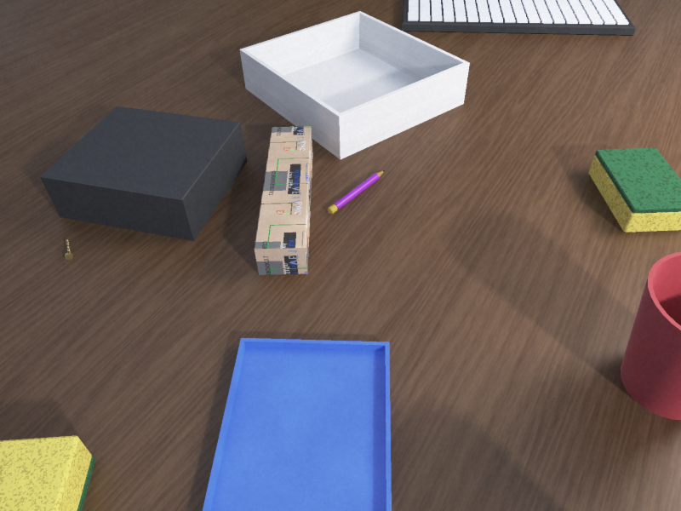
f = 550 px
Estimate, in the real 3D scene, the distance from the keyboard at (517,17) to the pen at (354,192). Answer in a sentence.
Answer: My estimate is 50.5 cm.
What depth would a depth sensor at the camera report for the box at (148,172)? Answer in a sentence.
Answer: I'd estimate 53.5 cm.
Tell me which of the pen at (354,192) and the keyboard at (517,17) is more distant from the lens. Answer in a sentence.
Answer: I'd go with the keyboard.
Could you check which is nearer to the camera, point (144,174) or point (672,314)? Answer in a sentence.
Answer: Point (672,314) sits closer.
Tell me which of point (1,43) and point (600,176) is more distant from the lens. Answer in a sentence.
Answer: The more distant is point (1,43).
